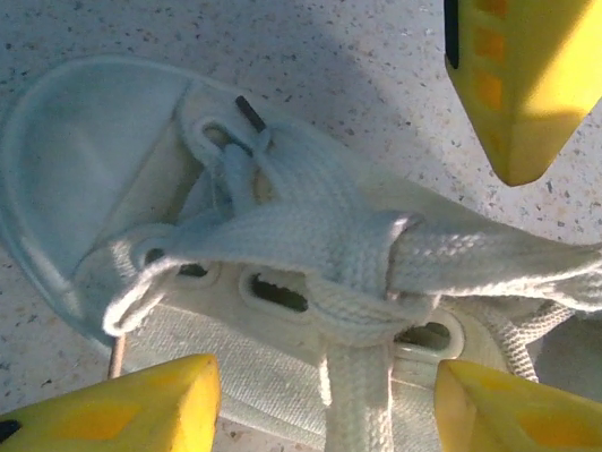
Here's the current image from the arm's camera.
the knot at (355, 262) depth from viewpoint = 8.3 centimeters.
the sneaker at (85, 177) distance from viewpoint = 12.2 centimeters.
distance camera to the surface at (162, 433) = 6.6 centimeters.
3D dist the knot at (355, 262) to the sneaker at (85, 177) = 8.2 centimeters.
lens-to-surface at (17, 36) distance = 18.3 centimeters.
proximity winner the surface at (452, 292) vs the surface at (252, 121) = The surface at (452, 292).
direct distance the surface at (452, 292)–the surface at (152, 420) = 5.5 centimeters.
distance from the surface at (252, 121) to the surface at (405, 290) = 7.4 centimeters.
